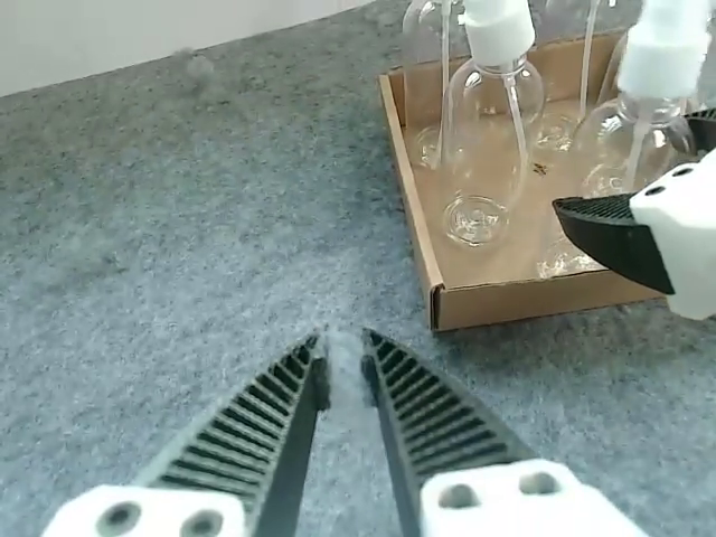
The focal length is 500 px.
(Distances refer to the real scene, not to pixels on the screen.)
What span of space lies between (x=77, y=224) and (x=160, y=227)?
5.4 cm

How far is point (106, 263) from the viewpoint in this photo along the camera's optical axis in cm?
28.9

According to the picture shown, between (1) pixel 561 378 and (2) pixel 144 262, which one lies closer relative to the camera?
(1) pixel 561 378

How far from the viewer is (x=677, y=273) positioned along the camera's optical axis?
14.0 cm

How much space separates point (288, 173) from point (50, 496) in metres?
0.20

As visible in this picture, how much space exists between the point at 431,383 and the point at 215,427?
0.144 ft

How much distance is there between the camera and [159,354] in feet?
0.83

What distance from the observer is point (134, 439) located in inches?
9.04

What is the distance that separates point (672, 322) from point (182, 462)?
8.98 inches

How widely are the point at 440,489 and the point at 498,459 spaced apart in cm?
1.4

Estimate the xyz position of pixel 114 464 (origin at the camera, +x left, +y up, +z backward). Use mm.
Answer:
(107, -87, -224)

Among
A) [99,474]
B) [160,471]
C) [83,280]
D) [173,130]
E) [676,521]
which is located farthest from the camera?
[173,130]

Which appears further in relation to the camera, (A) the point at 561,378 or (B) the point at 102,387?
(B) the point at 102,387

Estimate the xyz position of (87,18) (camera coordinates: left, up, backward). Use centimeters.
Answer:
(19.6, 18.2, -36.9)

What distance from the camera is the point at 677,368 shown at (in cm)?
22.1

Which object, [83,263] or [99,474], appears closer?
[99,474]

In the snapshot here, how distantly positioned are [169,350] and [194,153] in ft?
0.47

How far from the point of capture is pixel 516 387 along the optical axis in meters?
0.22

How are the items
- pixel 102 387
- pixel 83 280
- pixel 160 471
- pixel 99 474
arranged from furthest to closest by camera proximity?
pixel 83 280
pixel 102 387
pixel 99 474
pixel 160 471

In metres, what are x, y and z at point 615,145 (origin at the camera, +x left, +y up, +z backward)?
(-0.094, 0.044, -0.184)

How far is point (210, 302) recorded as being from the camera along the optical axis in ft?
0.87

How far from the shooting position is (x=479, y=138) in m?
0.22

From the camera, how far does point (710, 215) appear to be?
126mm
